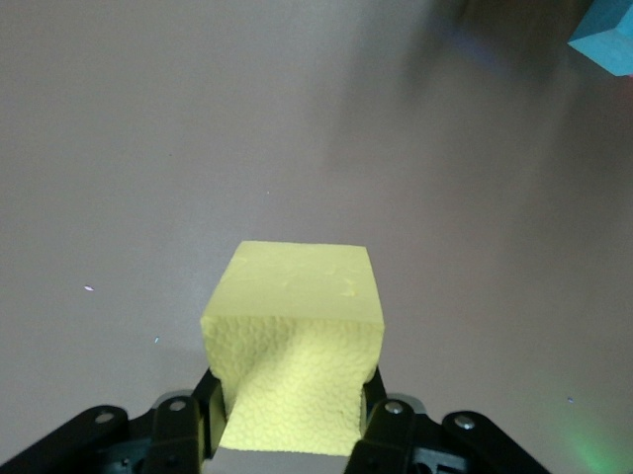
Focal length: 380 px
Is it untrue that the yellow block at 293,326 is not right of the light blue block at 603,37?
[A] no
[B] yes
[A] no
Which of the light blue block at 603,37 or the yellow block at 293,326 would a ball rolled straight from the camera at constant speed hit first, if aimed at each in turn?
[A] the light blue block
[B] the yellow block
[B] the yellow block
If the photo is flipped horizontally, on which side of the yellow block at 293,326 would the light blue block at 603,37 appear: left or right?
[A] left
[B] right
[A] left
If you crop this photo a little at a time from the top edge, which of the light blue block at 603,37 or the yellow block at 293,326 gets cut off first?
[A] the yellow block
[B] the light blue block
[B] the light blue block
